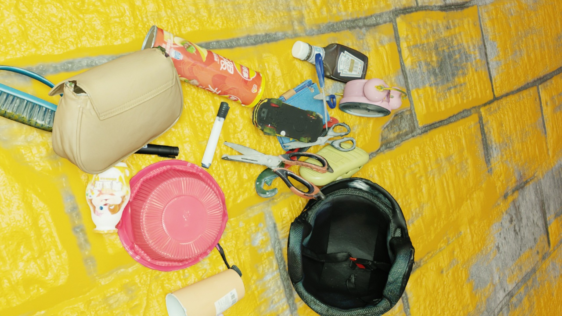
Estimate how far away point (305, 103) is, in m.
0.83
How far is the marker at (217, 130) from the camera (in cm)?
75.0
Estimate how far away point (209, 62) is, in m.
0.68
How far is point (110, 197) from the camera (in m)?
0.58
